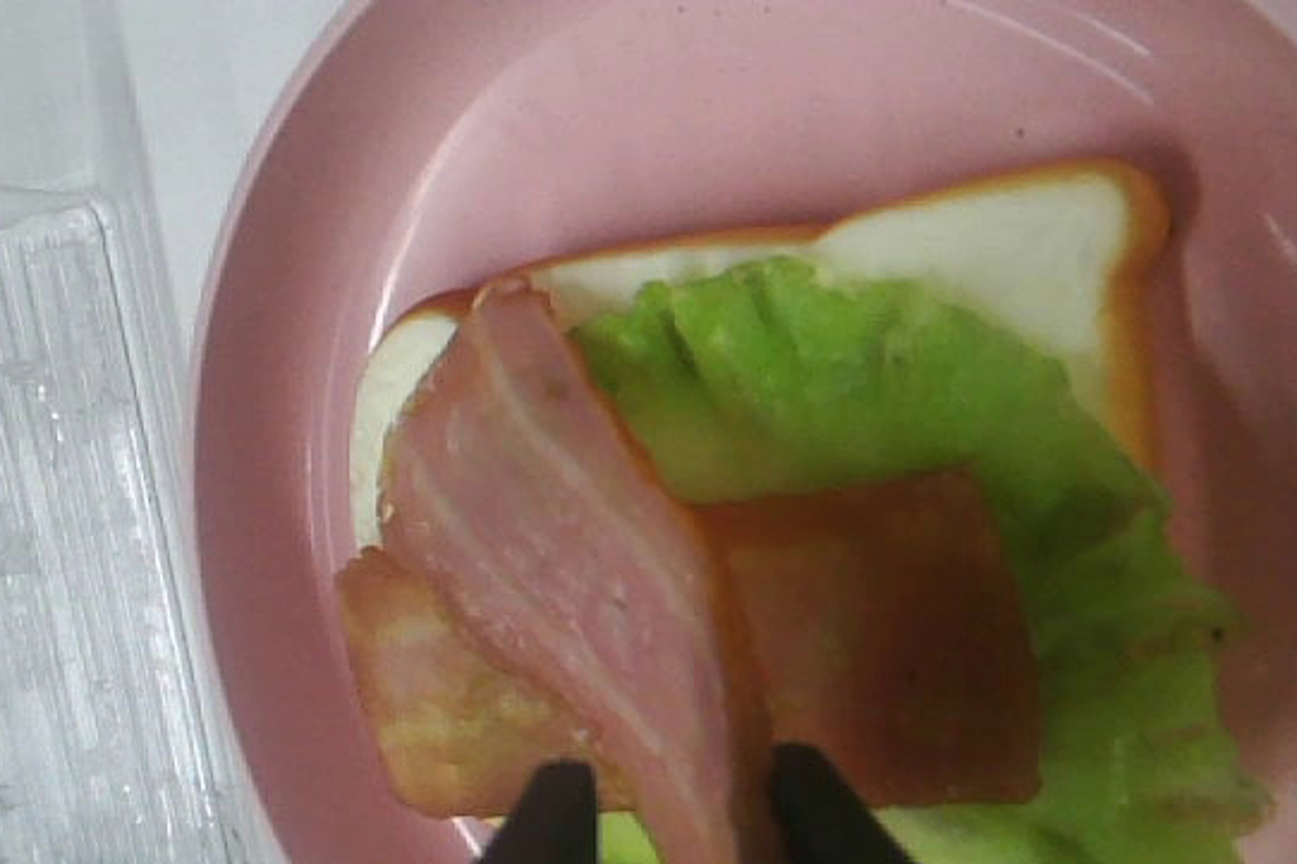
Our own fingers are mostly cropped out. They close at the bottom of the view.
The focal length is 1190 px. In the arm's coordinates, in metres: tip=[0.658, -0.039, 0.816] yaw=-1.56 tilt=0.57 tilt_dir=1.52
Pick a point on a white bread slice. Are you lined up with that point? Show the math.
White bread slice: at (979, 240)
Spot straight below the gripper: (814, 696)
Error right in the image ≈ 0.010 m
Error up in the image ≈ 0.056 m
Image right, in the arm's axes = (cos(yaw), sin(yaw)) = (cos(-1.56), sin(-1.56)) = (0.011, -1.000)
Image up, in the arm's axes = (-sin(yaw), cos(yaw)) = (1.000, 0.011)
Move = error right × image right + error up × image up = 0.010 × (0.011, -1.000) + 0.056 × (1.000, 0.011) = (0.056, -0.009) m
Goal = tip + move = (0.658, -0.039) + (0.056, -0.009) = (0.714, -0.048) m
Length of the move = √(0.056² + (-0.009)²) = 0.057 m
Lined up (within 0.02 m)? 0.057 ≥ 0.02, so no
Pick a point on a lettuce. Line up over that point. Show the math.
Lettuce: at (896, 408)
Spot straight below the gripper: (814, 696)
Error right in the image ≈ 0.004 m
Error up in the image ≈ 0.037 m
Image right, in the arm's axes = (cos(yaw), sin(yaw)) = (cos(-1.56), sin(-1.56)) = (0.011, -1.000)
Image up, in the arm's axes = (-sin(yaw), cos(yaw)) = (1.000, 0.011)
Move = error right × image right + error up × image up = 0.004 × (0.011, -1.000) + 0.037 × (1.000, 0.011) = (0.037, -0.004) m
Goal = tip + move = (0.658, -0.039) + (0.037, -0.004) = (0.695, -0.043) m
Length of the move = √(0.037² + (-0.004)²) = 0.037 m
Lined up before moving (within 0.02 m)? 0.037 ≥ 0.02, so no
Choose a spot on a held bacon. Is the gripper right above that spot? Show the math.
Held bacon: at (587, 577)
Spot straight below the gripper: (814, 696)
Error right in the image ≈ -0.015 m
Error up in the image ≈ 0.023 m
Image right, in the arm's axes = (cos(yaw), sin(yaw)) = (cos(-1.56), sin(-1.56)) = (0.011, -1.000)
Image up, in the arm's axes = (-sin(yaw), cos(yaw)) = (1.000, 0.011)
Move = error right × image right + error up × image up = -0.015 × (0.011, -1.000) + 0.023 × (1.000, 0.011) = (0.023, 0.015) m
Goal = tip + move = (0.658, -0.039) + (0.023, 0.015) = (0.681, -0.024) m
Length of the move = √(0.023² + 0.015²) = 0.027 m
Lined up (within 0.02 m)? 0.027 ≥ 0.02, so no
